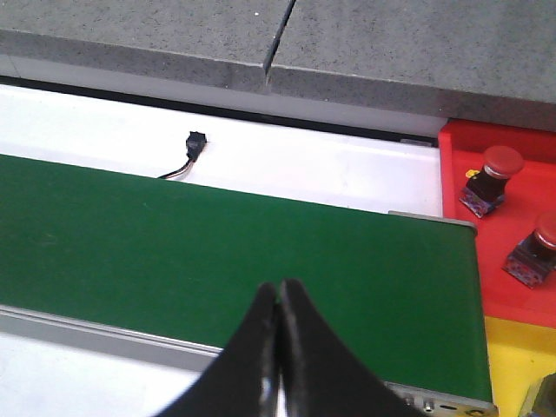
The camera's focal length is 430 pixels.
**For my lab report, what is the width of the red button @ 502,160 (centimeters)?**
3.6 centimeters.

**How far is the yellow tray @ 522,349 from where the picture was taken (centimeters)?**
38.0 centimeters.

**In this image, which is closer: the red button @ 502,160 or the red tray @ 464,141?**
The red button.

